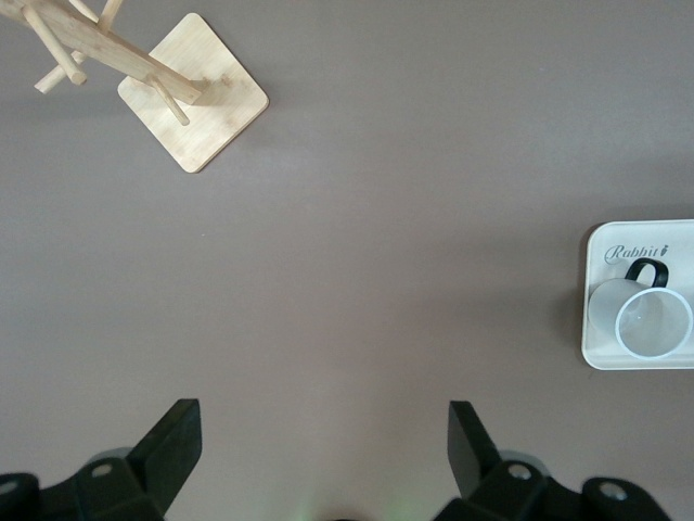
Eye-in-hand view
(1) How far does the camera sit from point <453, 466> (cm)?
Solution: 14.3 cm, roughly.
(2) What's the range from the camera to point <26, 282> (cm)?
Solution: 66.1 cm or so.
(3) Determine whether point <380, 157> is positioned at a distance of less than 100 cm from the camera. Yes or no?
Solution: Yes.
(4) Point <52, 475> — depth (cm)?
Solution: Its depth is about 71.7 cm.
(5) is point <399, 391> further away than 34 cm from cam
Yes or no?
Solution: Yes.
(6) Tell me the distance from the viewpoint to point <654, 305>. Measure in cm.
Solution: Approximately 57.8 cm.
